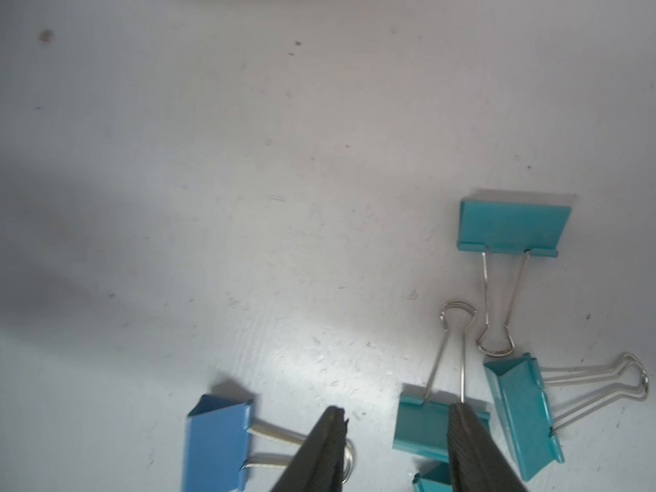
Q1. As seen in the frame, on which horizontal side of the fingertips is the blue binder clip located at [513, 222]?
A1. right

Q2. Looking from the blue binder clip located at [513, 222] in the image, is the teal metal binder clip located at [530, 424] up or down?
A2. down

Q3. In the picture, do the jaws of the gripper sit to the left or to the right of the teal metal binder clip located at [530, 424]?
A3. left

